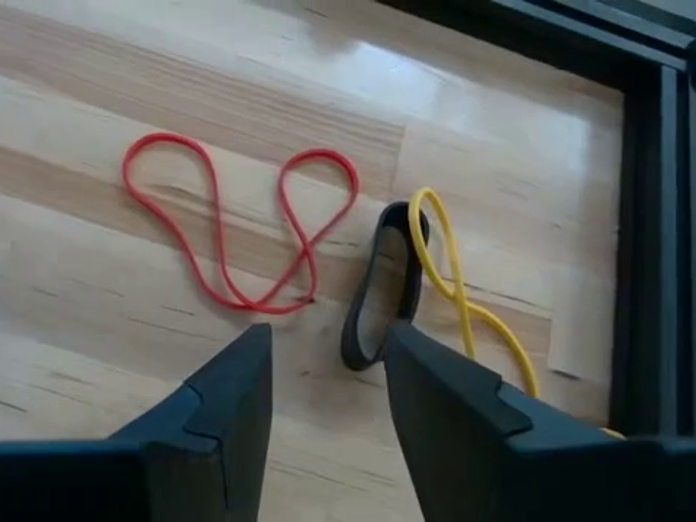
Question: What tool-frame translation puts the tip on the black frame rail?
Answer: 146 mm to the right / 73 mm up / 139 mm forward

